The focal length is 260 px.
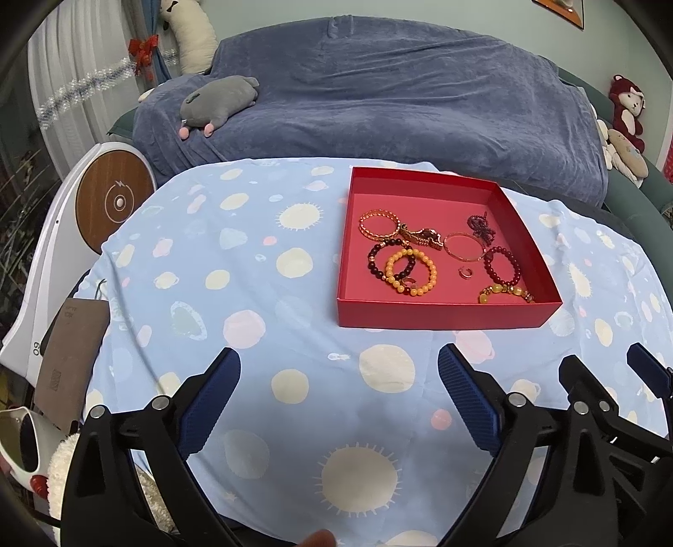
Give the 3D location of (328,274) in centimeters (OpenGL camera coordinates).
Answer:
(-1.0, -0.2, -29.8)

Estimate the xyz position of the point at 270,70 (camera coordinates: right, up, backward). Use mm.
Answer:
(-362, 1099, -1055)

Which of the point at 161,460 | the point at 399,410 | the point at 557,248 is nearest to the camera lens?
the point at 161,460

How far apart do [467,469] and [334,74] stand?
141.8 centimetres

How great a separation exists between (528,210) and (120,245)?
778 millimetres

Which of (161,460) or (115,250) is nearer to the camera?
(161,460)

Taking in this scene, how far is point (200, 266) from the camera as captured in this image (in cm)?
31.8

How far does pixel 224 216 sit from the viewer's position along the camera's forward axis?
0.386m

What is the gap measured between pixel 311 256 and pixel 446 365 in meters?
0.241

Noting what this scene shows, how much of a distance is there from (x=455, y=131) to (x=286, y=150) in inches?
24.73

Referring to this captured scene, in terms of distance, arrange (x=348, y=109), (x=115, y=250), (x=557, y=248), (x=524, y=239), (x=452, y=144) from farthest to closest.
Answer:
(x=348, y=109) → (x=452, y=144) → (x=115, y=250) → (x=557, y=248) → (x=524, y=239)

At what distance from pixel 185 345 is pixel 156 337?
0.047 m

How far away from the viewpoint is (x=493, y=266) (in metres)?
0.295

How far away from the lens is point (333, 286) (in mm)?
288

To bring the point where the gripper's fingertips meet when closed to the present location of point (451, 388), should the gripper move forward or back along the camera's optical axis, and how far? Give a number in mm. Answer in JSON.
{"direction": "back", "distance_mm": 39}

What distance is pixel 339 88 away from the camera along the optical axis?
3.311ft

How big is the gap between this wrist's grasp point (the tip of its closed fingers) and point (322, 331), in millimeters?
124

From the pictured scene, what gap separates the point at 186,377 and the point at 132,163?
107.5 centimetres

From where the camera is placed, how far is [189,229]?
1.225 ft

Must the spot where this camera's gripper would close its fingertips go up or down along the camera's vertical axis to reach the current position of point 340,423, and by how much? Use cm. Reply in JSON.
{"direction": "down", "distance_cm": 9.1}

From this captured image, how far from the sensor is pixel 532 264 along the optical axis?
256 mm

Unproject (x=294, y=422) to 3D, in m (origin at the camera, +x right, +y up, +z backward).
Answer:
(-0.036, -0.127, -0.193)

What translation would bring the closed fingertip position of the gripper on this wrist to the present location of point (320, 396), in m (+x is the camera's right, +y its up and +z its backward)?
(-0.014, -0.073, -0.078)

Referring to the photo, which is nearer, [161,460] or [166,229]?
[161,460]

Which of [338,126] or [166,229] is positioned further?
[338,126]

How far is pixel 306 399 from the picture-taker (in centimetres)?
20.7

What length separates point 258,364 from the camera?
9.03 inches
